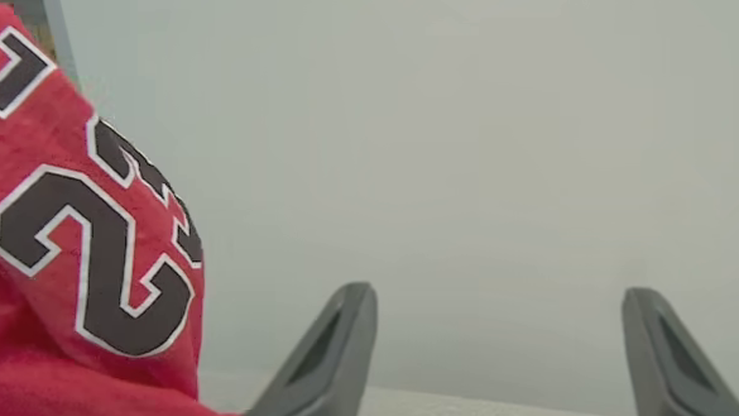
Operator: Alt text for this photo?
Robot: A red cloth with large black, white-edged characters hangs at the left of a robot gripper facing a plain pale surface.
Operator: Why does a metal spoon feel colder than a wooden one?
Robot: Metal conducts heat away from your hand faster than wood does.
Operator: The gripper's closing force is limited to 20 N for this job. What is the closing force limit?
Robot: The closing force is limited to 20 N.
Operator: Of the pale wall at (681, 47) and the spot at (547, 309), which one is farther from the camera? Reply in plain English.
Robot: The spot at (547, 309) is deeper.
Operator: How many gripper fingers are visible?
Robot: Two gripper fingers are visible.
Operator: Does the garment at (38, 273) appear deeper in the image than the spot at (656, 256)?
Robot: no
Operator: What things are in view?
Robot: Red printed cloth, gripper fingers, pale wall-like surface
